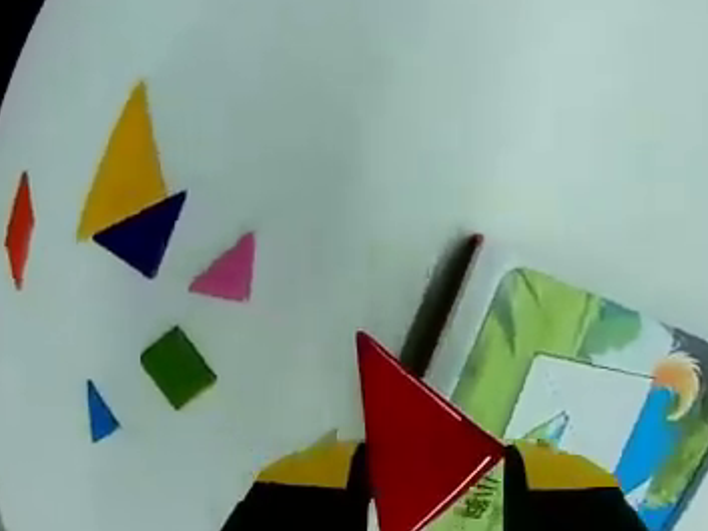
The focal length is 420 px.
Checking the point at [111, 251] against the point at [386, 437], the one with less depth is the point at [386, 437].
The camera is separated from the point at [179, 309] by 7.1 inches.
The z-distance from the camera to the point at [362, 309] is 6.8 inches.
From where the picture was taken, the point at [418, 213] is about 6.6 inches away.
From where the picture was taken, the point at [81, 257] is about 7.2 inches away.
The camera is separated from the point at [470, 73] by 6.3 inches.
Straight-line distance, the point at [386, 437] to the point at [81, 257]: 6.6 inches.
